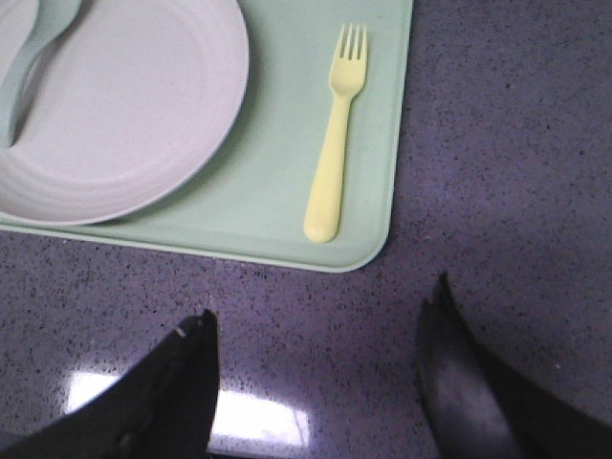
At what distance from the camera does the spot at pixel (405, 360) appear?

~291 millimeters

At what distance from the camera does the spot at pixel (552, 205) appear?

~310 millimeters

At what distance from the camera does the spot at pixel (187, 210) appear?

~320 millimeters

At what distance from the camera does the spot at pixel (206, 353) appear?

~105 millimeters

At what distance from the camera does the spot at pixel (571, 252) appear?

~301 millimeters

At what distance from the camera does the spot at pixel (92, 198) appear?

~318 millimeters

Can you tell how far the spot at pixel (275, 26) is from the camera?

~350 millimeters

